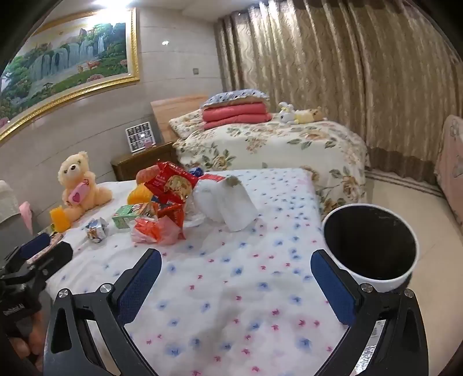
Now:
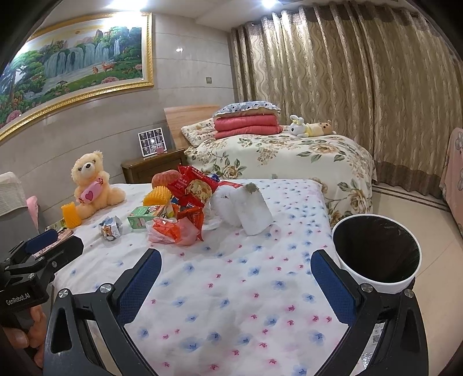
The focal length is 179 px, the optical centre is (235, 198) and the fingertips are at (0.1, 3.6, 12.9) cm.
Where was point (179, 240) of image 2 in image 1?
[161, 239]
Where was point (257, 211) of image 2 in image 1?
[239, 206]
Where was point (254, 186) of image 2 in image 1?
[235, 179]
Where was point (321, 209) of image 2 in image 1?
[310, 200]
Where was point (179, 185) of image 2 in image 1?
[157, 183]
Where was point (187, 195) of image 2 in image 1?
[166, 193]
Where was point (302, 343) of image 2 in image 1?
[290, 348]
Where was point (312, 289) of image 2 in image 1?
[300, 290]
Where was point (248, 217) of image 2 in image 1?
[230, 212]
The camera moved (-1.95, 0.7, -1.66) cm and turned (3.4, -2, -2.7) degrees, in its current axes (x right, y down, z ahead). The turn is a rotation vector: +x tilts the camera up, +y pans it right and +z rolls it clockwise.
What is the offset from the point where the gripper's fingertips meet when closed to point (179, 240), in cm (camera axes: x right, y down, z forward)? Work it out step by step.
Same point in image 1: (161, 239)
Lens distortion: too large to triangulate
Estimated depth ≈ 26.5 cm
Right of the camera ≈ -8.7 cm
Down from the camera ≈ 6.6 cm
Offset = (right, down, depth) − fingertips = (-8.7, 6.6, 26.5) − (0.1, 3.6, 12.9) = (-8.8, 3.0, 13.6) cm
Between the fingers? no
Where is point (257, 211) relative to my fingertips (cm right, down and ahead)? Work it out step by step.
Same point in image 1: (239, 206)
Lens distortion: small
With the camera's turn undone = (239, 206) rotated by (-3.4, 2, 2.7) degrees = (245, 217)
Disparity in x = 245 − 257 = -12 px
Pixels from centre = 245 − 235 = 10 px
Depth = (focal length × move right − pixels from centre × move ahead) ÷ disparity = (179 × (-1.95) − 10 × (-1.66)) ÷ (-12) = (-349.05 − (-16.6)) ÷ (-12) = -332.45 ÷ (-12) = 27.7 cm
Right of the camera = (x − centre x) × depth ÷ focal length = (257 − 235) × 27.7 ÷ 179 = 3.4 cm
Down from the camera = (y − centre y) × depth ÷ focal length = (211 − 198) × 27.7 ÷ 179 = 2.0 cm
Offset = (right, down, depth) − fingertips = (3.4, 2.0, 27.7) − (0.1, 3.6, 12.9) = (3.3, -1.6, 14.8) cm
Between the fingers? no
